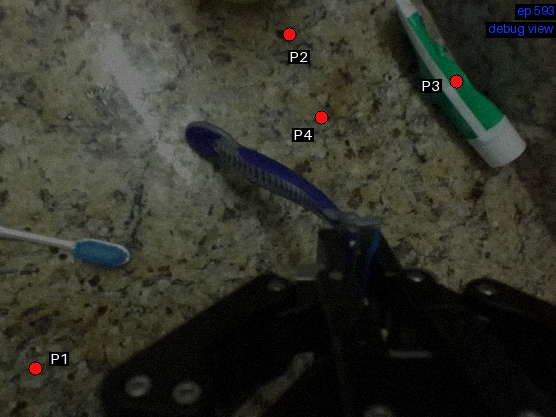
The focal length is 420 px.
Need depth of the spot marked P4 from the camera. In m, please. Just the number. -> 0.260
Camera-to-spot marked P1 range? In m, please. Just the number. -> 0.210
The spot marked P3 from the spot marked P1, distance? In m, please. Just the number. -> 0.283
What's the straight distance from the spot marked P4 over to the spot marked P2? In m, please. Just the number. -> 0.053
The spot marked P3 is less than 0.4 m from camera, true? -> yes
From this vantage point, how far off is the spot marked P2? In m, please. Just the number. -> 0.257
